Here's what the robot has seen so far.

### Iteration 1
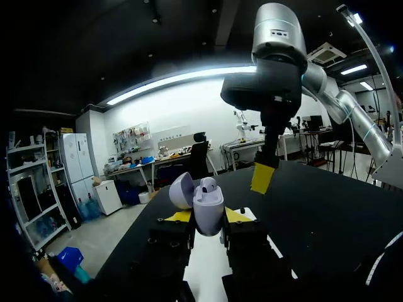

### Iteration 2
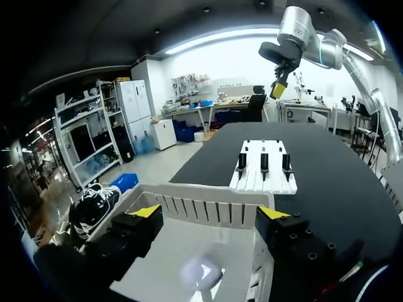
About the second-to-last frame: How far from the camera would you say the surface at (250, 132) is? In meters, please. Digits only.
2.73
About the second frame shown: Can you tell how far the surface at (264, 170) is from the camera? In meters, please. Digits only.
0.29
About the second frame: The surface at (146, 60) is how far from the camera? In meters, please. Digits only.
2.66
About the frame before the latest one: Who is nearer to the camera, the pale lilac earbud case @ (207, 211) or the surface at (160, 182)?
pale lilac earbud case @ (207, 211)
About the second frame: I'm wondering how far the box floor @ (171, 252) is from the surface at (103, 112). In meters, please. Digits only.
3.33
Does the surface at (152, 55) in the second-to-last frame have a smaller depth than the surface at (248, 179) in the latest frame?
no
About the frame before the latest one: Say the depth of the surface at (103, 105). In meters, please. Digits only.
2.58
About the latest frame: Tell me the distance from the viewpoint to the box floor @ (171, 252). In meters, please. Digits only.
0.17
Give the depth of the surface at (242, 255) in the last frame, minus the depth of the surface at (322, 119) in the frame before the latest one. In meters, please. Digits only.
-2.42
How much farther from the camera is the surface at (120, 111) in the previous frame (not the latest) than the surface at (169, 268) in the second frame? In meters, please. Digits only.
2.75
